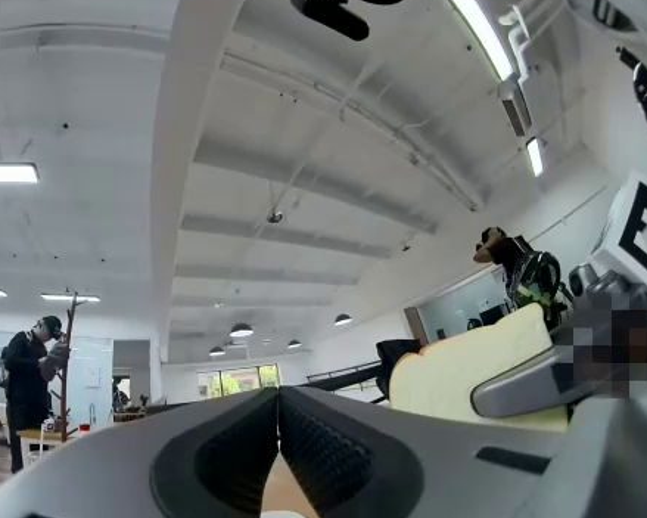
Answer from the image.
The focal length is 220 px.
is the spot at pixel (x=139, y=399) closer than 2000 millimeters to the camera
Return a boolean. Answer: false
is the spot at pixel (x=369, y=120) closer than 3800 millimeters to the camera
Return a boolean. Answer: true
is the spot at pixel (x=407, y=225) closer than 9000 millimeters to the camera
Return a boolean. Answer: true
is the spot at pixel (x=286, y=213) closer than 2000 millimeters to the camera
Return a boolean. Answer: false
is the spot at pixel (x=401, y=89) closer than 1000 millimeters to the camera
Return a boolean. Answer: false
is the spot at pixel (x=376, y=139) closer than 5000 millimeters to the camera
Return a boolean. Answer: true
